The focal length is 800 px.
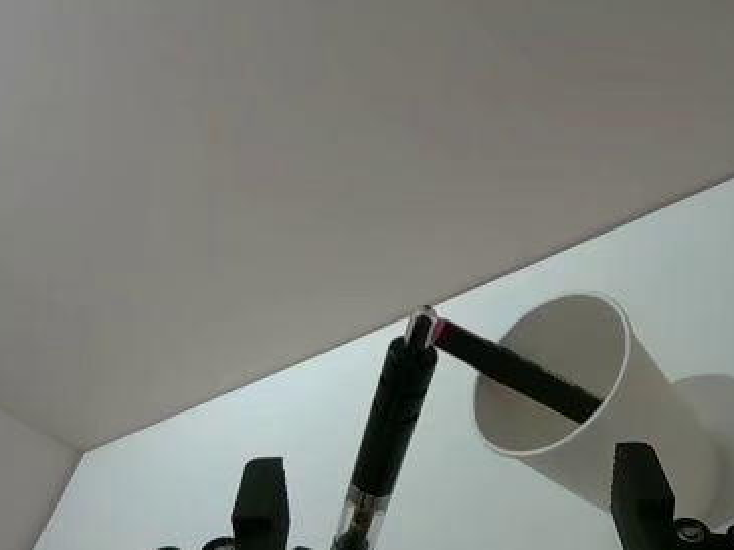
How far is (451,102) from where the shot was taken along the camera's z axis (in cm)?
52.6

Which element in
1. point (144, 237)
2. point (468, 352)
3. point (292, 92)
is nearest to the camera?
point (468, 352)

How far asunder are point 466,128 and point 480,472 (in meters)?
0.23

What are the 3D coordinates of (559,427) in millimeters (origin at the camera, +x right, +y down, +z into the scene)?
(98, 78, 404)

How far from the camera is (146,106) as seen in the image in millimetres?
588

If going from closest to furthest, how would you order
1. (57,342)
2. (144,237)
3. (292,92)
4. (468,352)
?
(468,352), (292,92), (144,237), (57,342)

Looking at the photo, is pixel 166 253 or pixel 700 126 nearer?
pixel 700 126

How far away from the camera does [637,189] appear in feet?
1.79

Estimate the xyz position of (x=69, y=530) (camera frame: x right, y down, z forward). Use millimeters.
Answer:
(-330, 286, 928)

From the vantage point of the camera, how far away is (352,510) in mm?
208

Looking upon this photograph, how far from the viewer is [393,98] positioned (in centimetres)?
53.4

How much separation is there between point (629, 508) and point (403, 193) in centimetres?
45.8

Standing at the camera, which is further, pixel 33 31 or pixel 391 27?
pixel 33 31

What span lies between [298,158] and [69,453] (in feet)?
2.03

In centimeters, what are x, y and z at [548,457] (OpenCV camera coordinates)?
(7.9, 7.9, 34.0)

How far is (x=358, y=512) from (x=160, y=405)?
2.446 ft

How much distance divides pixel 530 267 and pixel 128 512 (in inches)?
19.96

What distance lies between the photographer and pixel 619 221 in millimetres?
573

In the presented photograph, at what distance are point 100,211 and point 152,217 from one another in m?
0.05

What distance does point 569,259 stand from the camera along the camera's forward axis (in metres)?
0.60

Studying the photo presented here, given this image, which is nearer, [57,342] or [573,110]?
[573,110]

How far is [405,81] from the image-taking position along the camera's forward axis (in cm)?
52.2

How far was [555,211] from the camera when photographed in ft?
1.90
